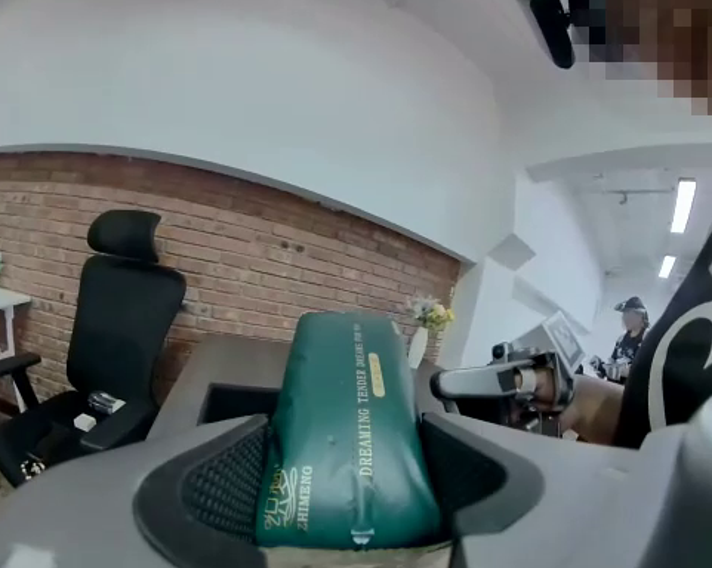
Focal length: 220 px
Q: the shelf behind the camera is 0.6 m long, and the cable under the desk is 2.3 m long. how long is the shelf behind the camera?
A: 0.6 m
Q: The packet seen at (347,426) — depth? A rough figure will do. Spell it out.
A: eight centimetres
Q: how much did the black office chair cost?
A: can't tell from the photo
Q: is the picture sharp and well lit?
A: it's brightly lit, but a bit soft, especially in the background.
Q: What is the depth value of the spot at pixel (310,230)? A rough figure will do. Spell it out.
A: one hundred two centimetres
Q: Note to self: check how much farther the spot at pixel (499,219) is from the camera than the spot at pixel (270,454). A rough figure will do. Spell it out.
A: one hundred eighteen centimetres
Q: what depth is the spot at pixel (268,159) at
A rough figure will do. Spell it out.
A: seventy-nine centimetres
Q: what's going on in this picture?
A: a gripper with black textured fingers is around a green packet with gold lettering, in a room with a brick wall, a black office chair and a person in the background.
